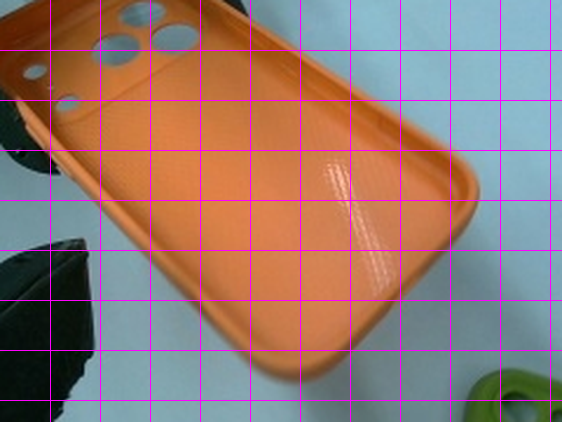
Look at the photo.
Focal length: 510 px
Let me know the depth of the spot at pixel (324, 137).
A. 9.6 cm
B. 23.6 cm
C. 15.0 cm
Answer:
C
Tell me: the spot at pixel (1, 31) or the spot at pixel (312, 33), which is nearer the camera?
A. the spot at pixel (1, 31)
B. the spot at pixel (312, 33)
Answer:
A
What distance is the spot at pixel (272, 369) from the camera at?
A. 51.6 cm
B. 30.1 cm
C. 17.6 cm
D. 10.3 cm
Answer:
D
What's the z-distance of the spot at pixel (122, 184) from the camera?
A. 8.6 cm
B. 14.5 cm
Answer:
B
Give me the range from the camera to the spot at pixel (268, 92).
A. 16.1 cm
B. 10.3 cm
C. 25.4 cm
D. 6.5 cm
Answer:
A
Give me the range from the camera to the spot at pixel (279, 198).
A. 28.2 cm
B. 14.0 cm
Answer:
B
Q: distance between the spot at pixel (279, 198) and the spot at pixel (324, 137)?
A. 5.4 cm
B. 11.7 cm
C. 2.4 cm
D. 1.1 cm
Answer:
C
